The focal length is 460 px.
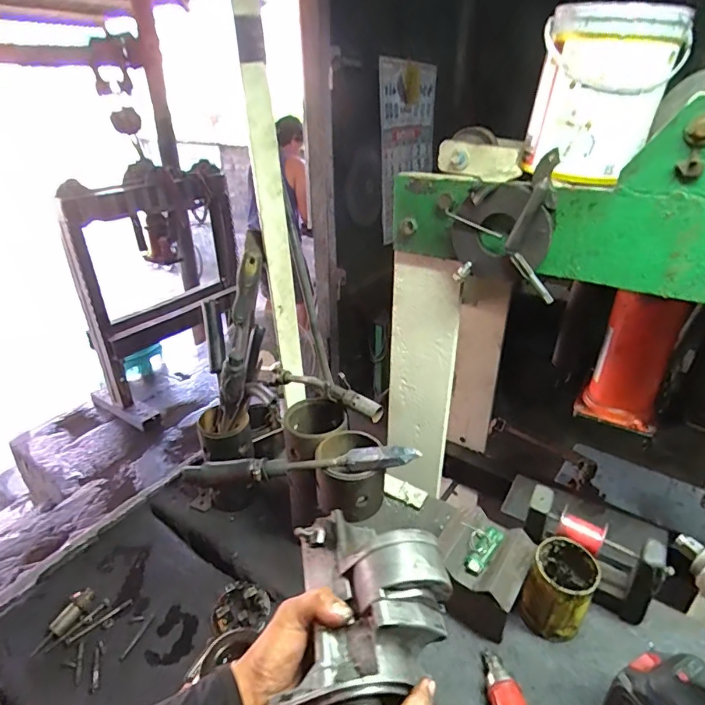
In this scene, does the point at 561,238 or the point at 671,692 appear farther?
the point at 561,238

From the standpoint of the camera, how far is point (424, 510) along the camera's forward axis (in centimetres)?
78.6

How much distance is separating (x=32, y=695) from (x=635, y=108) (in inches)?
42.37

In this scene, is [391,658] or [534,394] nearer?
[391,658]

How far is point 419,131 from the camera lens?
2.48 m

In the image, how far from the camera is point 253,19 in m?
0.56

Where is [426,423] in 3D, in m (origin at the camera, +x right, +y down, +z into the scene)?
(0.149, 0.142, 0.921)

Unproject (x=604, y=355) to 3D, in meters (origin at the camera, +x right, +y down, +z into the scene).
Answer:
(0.430, 0.005, 0.785)

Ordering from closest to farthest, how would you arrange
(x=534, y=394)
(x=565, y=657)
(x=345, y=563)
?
(x=345, y=563), (x=565, y=657), (x=534, y=394)

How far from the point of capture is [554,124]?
0.66m

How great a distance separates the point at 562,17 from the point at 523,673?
850mm

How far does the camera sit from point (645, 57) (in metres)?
0.58

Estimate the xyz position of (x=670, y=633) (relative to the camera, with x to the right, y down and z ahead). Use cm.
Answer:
(42.3, 37.3, 61.1)

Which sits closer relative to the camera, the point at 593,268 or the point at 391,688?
the point at 391,688

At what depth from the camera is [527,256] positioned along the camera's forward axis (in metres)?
0.64

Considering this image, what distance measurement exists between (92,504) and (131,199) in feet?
5.36

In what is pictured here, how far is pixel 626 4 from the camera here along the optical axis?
1.809 ft

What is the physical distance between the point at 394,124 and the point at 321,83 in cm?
40.3

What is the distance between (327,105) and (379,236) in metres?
0.61

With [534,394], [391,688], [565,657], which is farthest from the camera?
[534,394]

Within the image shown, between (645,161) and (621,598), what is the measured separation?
1.811 feet

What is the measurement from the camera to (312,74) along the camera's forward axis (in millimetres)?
1945

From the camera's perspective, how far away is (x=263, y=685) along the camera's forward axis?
38.2cm
